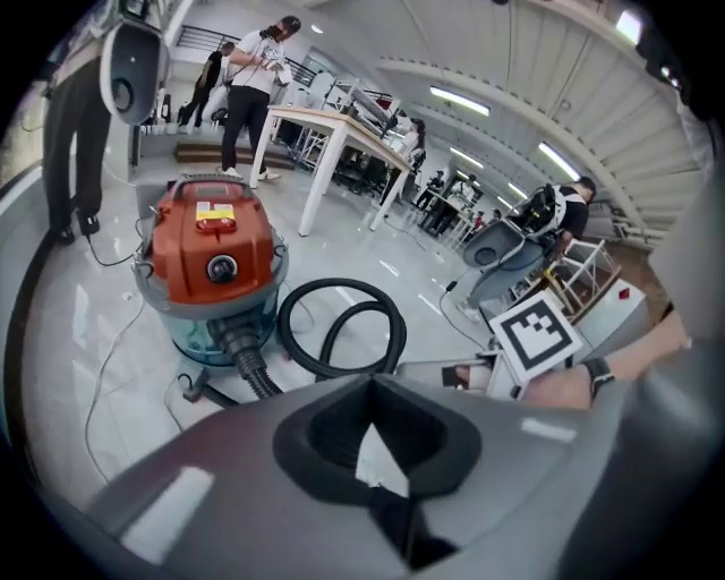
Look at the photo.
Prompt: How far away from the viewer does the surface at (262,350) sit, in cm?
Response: 46.6

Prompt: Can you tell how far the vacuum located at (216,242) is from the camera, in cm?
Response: 17.4

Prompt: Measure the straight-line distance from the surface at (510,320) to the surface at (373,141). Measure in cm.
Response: 113.9

